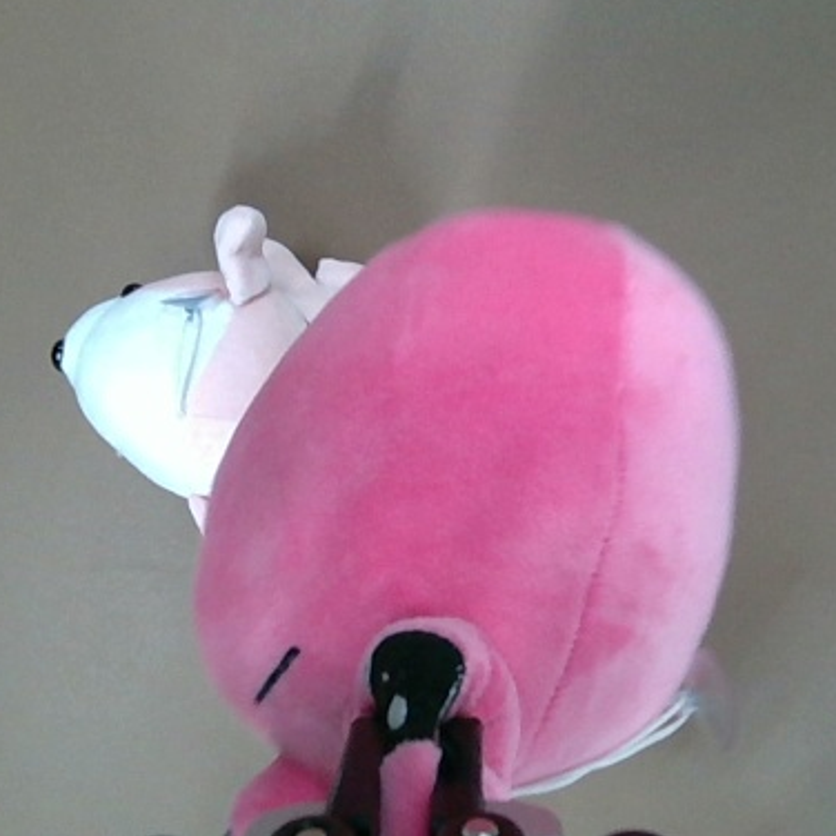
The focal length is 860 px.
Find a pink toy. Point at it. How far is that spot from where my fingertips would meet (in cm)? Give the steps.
Where the fingertips would meet: at (415, 763), depth ~ 16.4 cm
Pink toy: at (483, 459), depth ~ 17.8 cm
Ahead = object depth - fingertip depth = 17.8 - 16.4 = 1.4 cm
Right of the fingertips ~ 1.3 cm
Down from the fingertips ~ -5.8 cm
Straight-line distance = sqrt(ahead**2 + right**2 + down**2) = sqrt(1.4**2 + 1.3**2 + (-5.8)**2) = 6.1 cm
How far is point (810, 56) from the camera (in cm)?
46.9
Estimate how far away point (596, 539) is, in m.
0.170
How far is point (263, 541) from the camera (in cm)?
18.9
